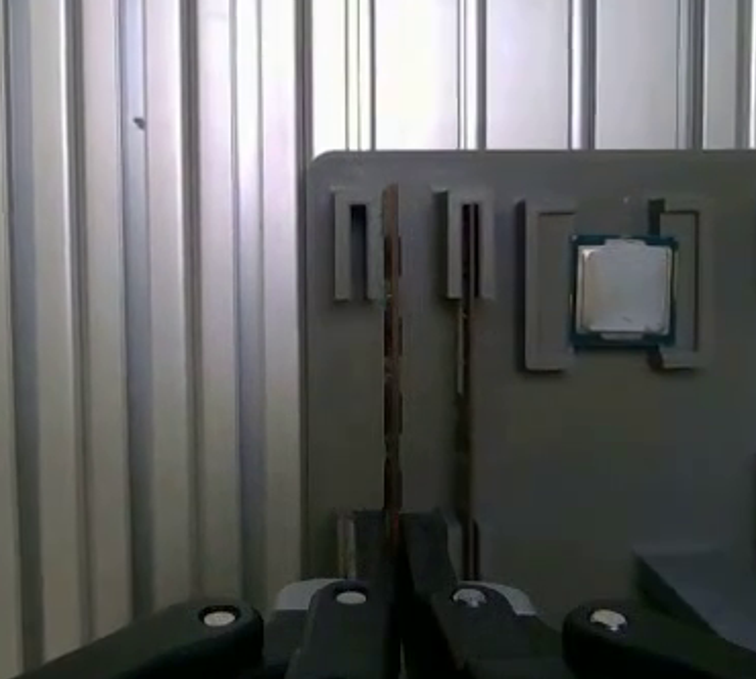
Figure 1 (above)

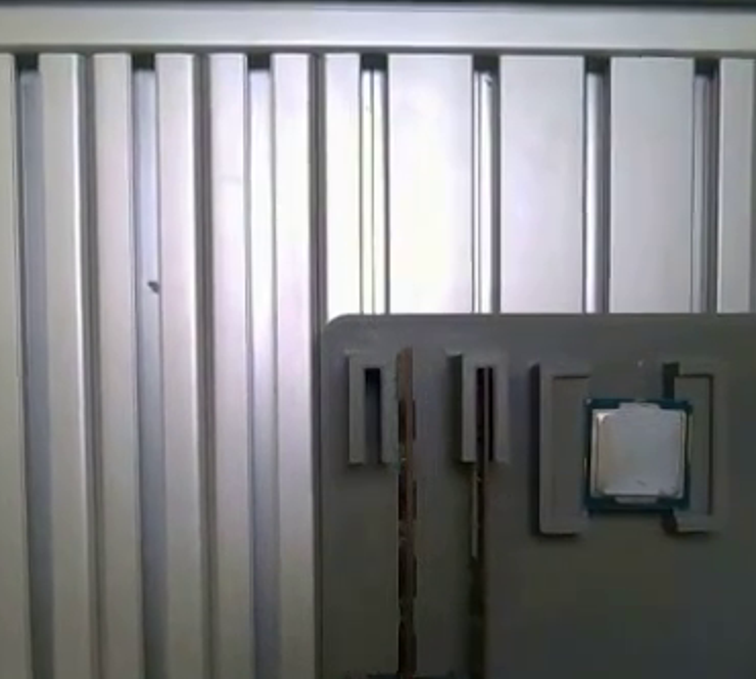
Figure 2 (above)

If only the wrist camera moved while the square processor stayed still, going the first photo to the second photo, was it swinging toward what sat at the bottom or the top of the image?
the top
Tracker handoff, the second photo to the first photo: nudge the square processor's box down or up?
up
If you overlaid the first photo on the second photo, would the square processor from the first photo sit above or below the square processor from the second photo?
above
